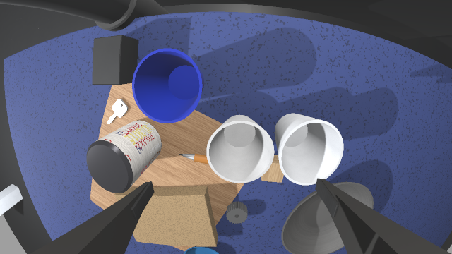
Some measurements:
> Quick check: fingertips to the gear, along the approach axis, how far? Use millimeters. Roughly is fine.
174 millimetres
> Homework: given the wrist camera view, must the robot's hand move up or down to point directly at the cup at pixel (167, 85)?
Up
> Give the along-axis distance from the fingertip plane to the key. Use millimeters. Roughly is fine.
196 millimetres
> How much should the hand move up or down, in its own frame, to line up with the key? Use millimeters. Roughly is fine.
Up by 8 millimetres
> Figure out whether the cup at pixel (167, 85) lies left or right of the hand.
Left
